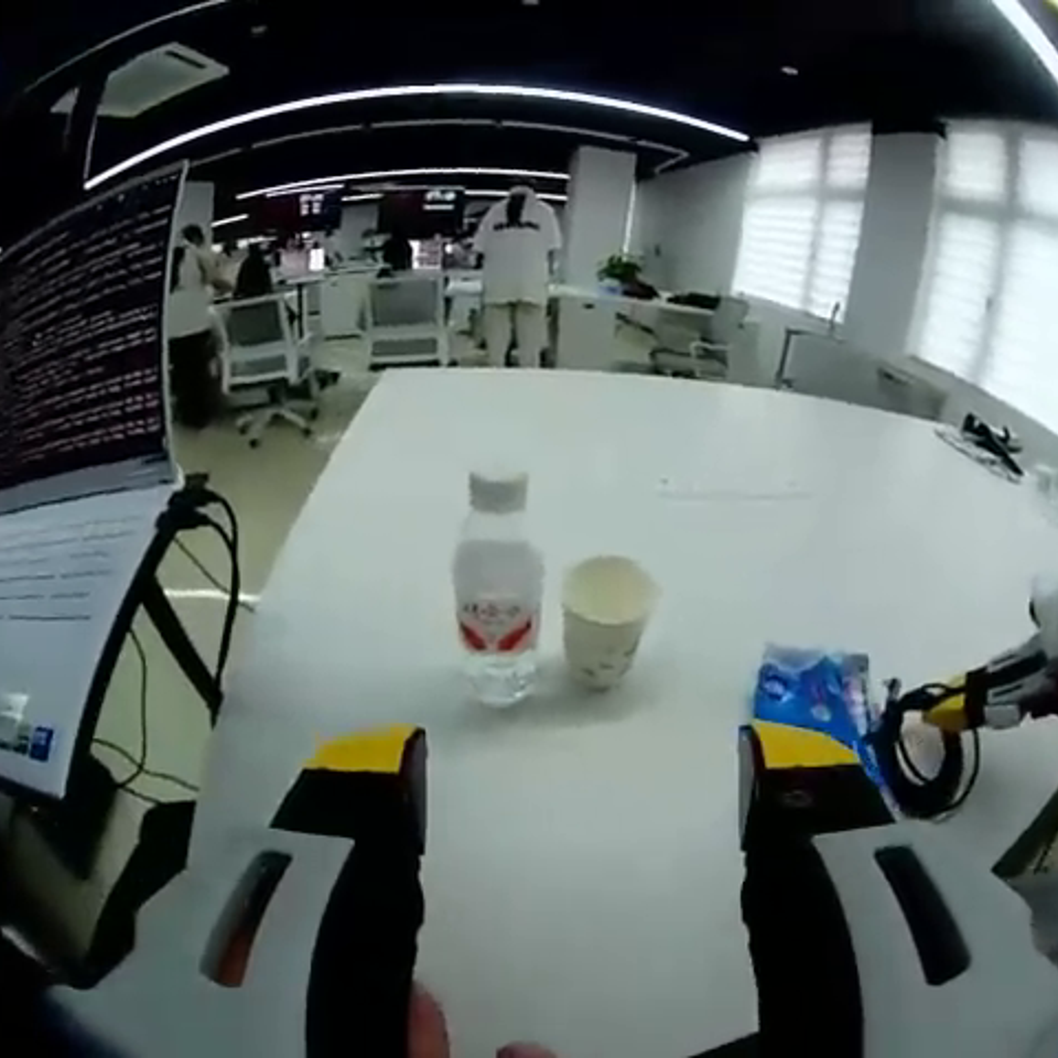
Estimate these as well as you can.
the paper cup estimated length: 10.3 cm
the paper cup breadth: 5.6 cm
closer to camera (the paper cup vs the white table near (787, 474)): the paper cup
